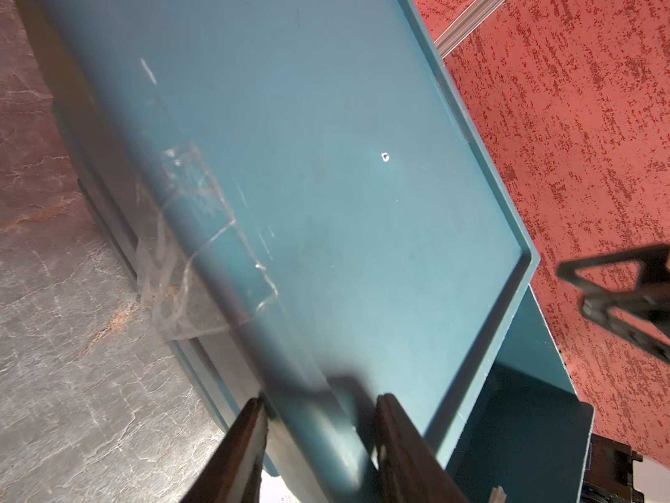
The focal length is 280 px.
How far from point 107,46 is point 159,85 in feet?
0.045

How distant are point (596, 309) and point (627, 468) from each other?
0.321 m

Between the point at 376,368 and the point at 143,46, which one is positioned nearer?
the point at 143,46

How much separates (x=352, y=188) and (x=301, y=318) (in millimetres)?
56

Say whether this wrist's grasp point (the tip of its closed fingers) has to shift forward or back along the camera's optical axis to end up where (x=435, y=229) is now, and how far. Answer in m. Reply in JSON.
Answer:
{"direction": "forward", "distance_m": 0.052}

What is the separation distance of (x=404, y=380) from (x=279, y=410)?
57 millimetres

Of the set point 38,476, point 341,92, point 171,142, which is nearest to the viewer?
point 171,142

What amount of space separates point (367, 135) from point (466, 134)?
9.4 cm

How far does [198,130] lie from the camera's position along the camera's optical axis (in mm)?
82

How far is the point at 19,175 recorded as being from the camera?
0.711ft

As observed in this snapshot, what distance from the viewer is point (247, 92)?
0.097 m

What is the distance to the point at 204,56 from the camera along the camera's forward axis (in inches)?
3.49

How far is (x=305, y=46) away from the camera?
0.396 ft

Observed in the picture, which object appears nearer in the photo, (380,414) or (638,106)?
(380,414)

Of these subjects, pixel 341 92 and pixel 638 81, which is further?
pixel 638 81

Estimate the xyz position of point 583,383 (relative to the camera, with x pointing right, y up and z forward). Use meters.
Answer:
(0.570, -0.285, 0.677)

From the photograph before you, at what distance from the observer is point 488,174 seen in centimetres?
19.1

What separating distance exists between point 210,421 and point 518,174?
0.747 metres

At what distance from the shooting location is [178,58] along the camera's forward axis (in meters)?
0.083

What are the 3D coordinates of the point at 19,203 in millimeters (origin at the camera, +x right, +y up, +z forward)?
(-255, 37, 214)

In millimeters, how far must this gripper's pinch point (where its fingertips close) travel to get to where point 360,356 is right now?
21

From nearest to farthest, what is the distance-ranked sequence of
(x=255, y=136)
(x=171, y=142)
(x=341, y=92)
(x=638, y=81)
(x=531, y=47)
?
(x=171, y=142)
(x=255, y=136)
(x=341, y=92)
(x=638, y=81)
(x=531, y=47)

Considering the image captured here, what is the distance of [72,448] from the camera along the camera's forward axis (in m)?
0.202

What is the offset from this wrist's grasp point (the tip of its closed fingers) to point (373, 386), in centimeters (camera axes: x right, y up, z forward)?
(1.8, 0.4, 0.7)

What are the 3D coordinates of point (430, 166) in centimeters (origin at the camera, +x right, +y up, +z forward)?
(5.2, 4.4, 15.8)

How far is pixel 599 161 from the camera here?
1.863 ft

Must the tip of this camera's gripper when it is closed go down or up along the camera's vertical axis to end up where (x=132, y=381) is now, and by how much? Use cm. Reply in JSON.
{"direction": "down", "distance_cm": 5.3}
